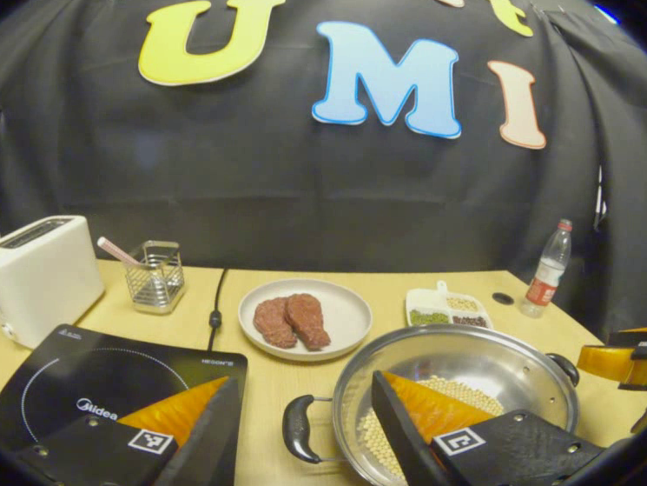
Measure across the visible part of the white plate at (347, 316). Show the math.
Real size ≈ 21.4 cm
Edge pixels: (239, 319), (372, 319)
Apparent size = 372 − 239 = 133 px
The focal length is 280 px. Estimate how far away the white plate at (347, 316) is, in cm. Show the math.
Depth = focal length × real size / apparent size = 280 × 21.4 / 133 = 45.1 cm
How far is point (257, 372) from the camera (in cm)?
32.6
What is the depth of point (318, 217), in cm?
62.0
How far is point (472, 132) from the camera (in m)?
0.562
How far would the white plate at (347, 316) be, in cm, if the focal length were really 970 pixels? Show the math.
Depth = focal length × real size / apparent size = 970 × 21.4 / 133 = 156.1 cm
